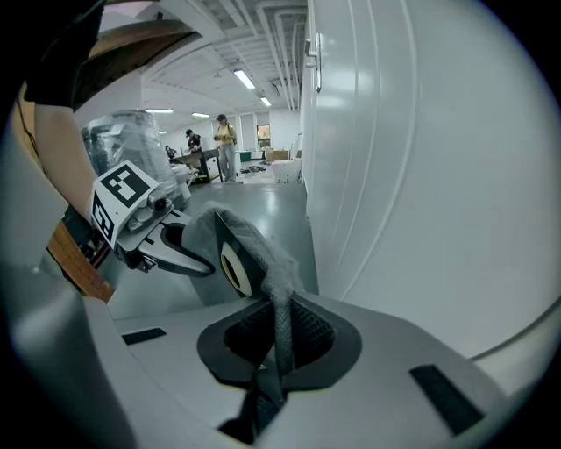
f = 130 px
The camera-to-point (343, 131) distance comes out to 29.5 cm.
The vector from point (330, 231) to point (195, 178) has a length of 269.4 cm.
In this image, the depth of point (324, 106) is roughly 45.0 cm.
